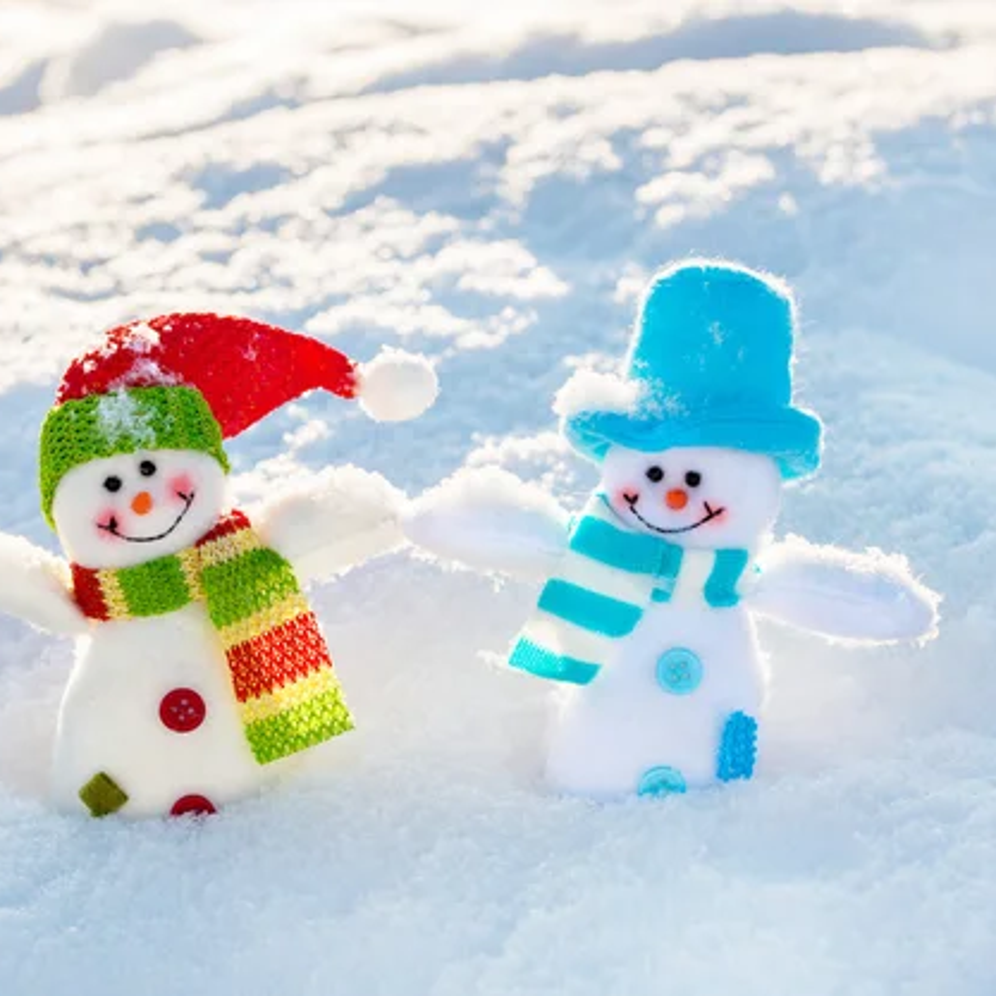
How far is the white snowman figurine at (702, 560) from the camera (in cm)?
72.0
